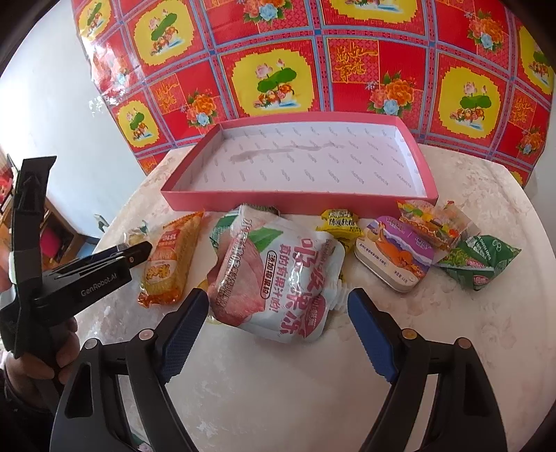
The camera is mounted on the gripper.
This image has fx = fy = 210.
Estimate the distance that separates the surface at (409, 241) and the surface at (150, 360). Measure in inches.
6.8 inches
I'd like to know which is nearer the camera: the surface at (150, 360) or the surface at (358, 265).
the surface at (150, 360)
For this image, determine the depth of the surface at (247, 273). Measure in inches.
4.5 inches
